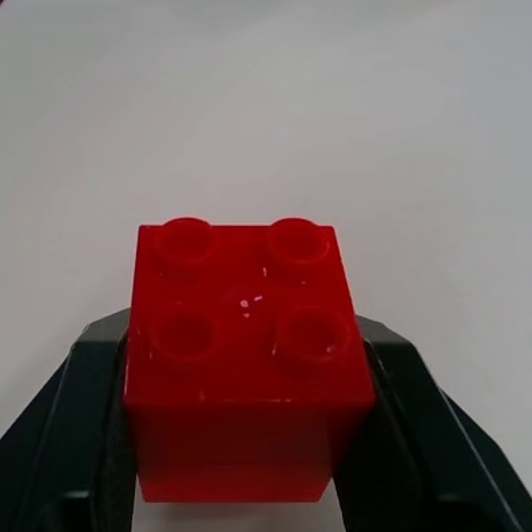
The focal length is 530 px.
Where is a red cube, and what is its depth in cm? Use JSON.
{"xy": [243, 357], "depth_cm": 6.9}
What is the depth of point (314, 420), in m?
0.068
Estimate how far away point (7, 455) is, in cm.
6.0
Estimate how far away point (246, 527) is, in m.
0.087
